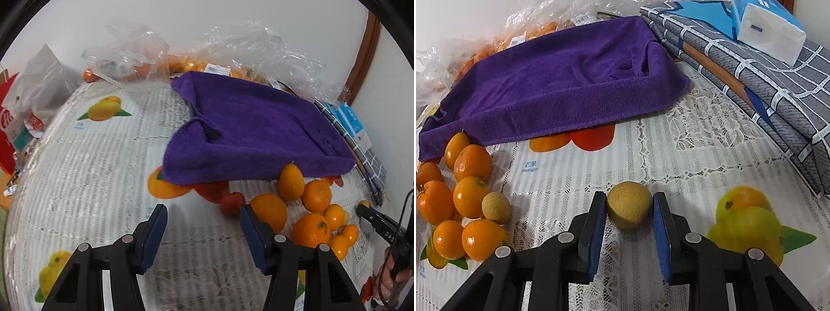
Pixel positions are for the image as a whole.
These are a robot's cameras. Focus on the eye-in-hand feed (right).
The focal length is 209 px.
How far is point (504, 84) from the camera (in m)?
0.273
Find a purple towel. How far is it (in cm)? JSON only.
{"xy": [565, 84], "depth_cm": 23.1}
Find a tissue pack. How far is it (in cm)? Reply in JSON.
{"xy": [766, 22], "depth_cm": 17.3}
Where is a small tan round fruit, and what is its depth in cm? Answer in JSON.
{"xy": [629, 208], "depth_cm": 10.7}
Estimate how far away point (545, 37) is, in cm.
30.2
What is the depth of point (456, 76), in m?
0.325
